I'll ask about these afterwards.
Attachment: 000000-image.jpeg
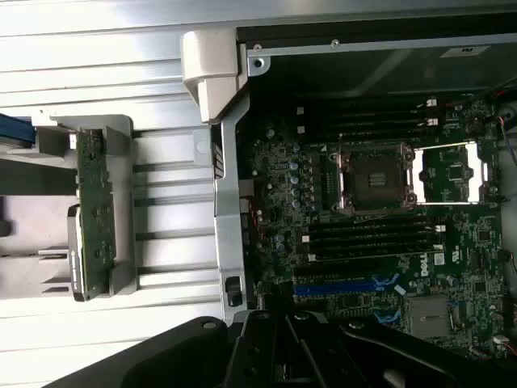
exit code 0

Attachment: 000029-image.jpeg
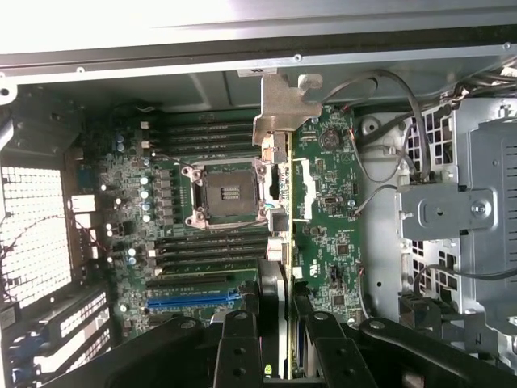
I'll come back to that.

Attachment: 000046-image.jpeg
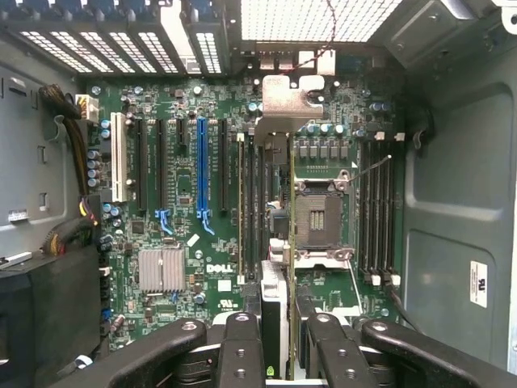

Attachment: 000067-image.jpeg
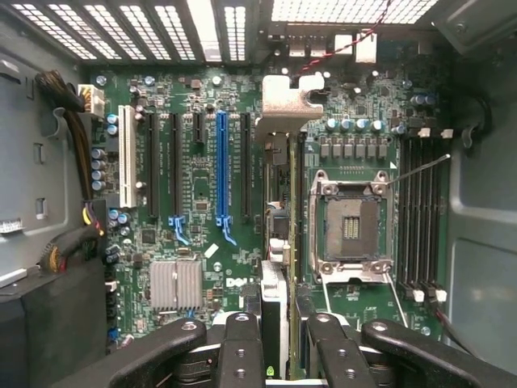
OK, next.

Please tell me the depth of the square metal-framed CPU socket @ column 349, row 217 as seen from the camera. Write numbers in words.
twenty-nine centimetres
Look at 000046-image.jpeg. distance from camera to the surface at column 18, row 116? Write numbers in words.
twenty-three centimetres
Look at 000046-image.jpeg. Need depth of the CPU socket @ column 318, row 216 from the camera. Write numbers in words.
thirty-two centimetres
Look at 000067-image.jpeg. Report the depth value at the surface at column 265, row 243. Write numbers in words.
twenty-eight centimetres
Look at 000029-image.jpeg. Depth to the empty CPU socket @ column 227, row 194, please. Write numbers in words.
thirty-five centimetres
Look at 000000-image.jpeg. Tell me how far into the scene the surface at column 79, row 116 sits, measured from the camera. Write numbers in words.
thirty-six centimetres
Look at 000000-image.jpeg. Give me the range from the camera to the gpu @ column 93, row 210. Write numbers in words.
thirty centimetres
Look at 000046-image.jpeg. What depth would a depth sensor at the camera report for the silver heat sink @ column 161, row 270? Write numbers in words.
thirty-one centimetres
